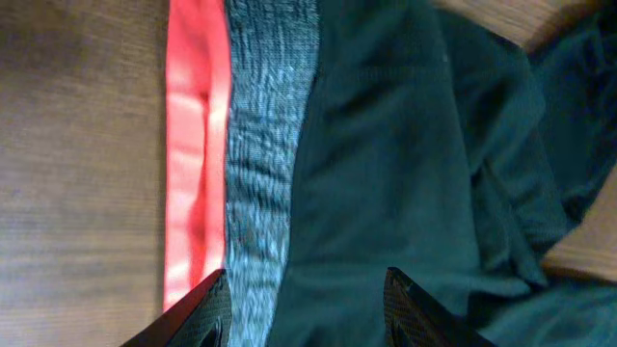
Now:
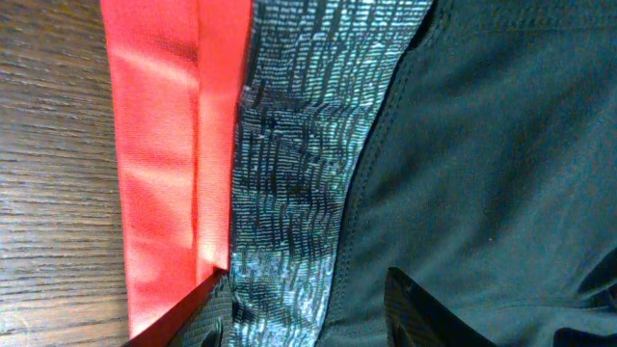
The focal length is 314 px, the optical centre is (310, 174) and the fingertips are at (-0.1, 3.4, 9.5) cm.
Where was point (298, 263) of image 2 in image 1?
[265, 215]
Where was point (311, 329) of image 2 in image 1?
[277, 265]
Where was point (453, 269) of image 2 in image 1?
[372, 232]
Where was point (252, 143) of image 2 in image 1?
[234, 140]
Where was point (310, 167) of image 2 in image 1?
[267, 154]
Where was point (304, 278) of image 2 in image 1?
[270, 226]
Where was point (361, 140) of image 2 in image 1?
[295, 139]
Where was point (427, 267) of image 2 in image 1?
[352, 229]
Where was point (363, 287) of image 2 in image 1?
[310, 237]
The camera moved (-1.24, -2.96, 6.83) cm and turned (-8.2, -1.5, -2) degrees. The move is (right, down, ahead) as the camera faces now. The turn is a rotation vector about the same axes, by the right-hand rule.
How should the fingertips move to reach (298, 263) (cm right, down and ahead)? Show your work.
Same point in image 1: (265, 215)
Lens distortion: small
Corrected for the turn = (265, 215) rotated by (8.2, 1.5, 2) degrees = (273, 168)
Shift in y = 168 − 263 = -95 px
Pixels from centre = 168 − 174 = -6 px
Depth = (focal length × move down − pixels from centre × move ahead) / shift = (314 × (-2.96) − (-6) × 6.83) / (-95) = (-929.44 − (-40.98)) / (-95) = -888.46 / (-95) = 9.4 cm
Right of the camera = (x − centre x) × depth / focal length = (298 − 310) × 9.4 / 314 = -0.4 cm
Down from the camera = (y − centre y) × depth / focal length = (263 − 174) × 9.4 / 314 = 2.7 cm
From the fingertips = (right, down, depth) − fingertips = (-0.4, 2.7, 9.4) − (-0.1, 3.4, 9.5) = (-0.3, -0.7, -0.1) cm
If I closed now, would that point be between the fingertips? yes
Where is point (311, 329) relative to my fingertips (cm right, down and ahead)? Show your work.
Same point in image 1: (277, 265)
Lens distortion: small
Corrected for the turn = (277, 265) rotated by (8.2, 1.5, 2) degrees = (284, 217)
Shift in y = 217 − 329 = -112 px
Pixels from centre = 217 − 174 = 43 px
Depth = (focal length × move down − pixels from centre × move ahead) / shift = (314 × (-2.96) − 43 × 6.83) / (-112) = (-929.44 − 293.69) / (-112) = -1223.13 / (-112) = 10.9 cm
Right of the camera = (x − centre x) × depth / focal length = (311 − 310) × 10.9 / 314 = 0.0 cm
Down from the camera = (y − centre y) × depth / focal length = (329 − 174) × 10.9 / 314 = 5.4 cm
From the fingertips = (right, down, depth) − fingertips = (0.0, 5.4, 10.9) − (-0.1, 3.4, 9.5) = (0.1, 2.0, 1.4) cm
If I closed now, would that point be between the fingertips? no
